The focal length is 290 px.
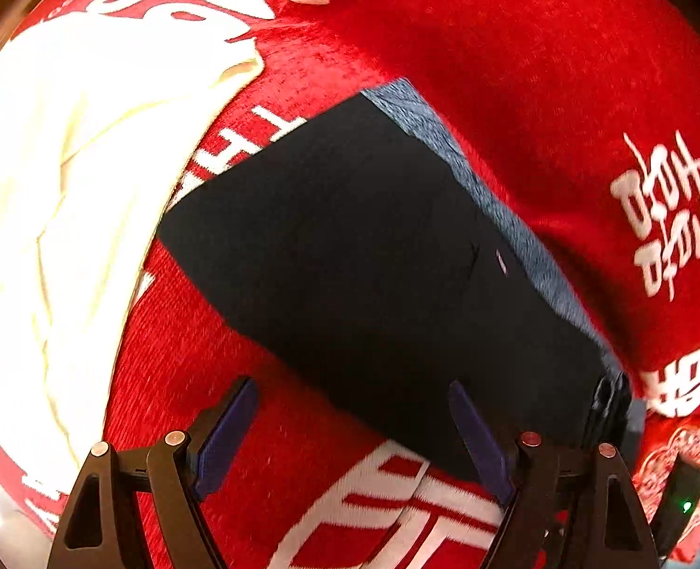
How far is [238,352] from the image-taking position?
10.4 centimetres

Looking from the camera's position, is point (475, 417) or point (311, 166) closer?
point (475, 417)

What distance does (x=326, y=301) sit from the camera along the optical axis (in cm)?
12.7

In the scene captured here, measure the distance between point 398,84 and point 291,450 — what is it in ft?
0.731

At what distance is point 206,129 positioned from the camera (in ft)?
0.354

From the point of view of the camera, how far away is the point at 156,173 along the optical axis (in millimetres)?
95

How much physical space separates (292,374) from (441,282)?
8.9cm

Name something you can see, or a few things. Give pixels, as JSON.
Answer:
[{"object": "cream-white crumpled cloth", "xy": [45, 215]}]

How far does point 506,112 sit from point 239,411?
250mm

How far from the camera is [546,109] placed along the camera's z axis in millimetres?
149

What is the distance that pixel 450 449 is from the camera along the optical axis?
129 millimetres

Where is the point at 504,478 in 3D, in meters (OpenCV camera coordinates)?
(0.044, 0.054, 0.060)

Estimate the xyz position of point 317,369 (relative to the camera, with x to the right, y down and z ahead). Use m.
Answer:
(-0.014, 0.036, 0.119)

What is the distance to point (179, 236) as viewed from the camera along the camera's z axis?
0.099m

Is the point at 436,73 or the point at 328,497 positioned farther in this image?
the point at 436,73

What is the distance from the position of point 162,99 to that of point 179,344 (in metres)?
0.118

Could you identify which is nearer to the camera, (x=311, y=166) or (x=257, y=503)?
(x=257, y=503)

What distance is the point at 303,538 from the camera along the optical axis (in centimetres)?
9.4
